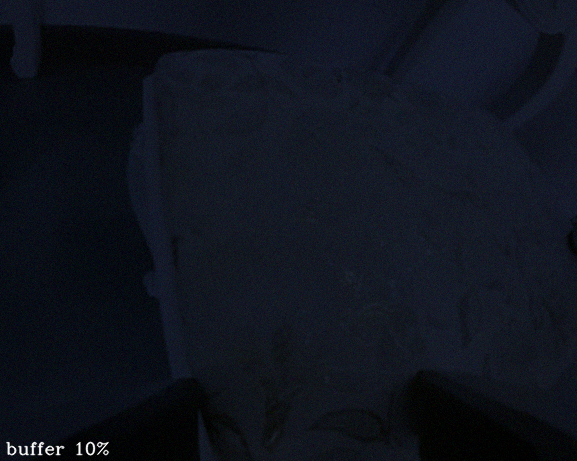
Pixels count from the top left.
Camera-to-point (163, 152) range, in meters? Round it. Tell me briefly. 0.11m.
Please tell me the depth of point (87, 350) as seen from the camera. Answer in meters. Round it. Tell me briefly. 0.41m or so.
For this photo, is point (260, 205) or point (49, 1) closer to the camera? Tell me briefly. Point (260, 205) sits closer.
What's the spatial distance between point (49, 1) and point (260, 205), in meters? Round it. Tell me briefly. Approximately 0.83m.
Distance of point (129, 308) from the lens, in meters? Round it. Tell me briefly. It's about 0.46m away.
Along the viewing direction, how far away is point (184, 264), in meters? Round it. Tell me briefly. Approximately 0.09m.
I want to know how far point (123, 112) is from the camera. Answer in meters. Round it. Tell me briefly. Point (123, 112) sits about 0.64m away.
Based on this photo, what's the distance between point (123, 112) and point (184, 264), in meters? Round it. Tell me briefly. ~0.69m
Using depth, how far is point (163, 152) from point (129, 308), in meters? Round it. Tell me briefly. I get 0.44m.
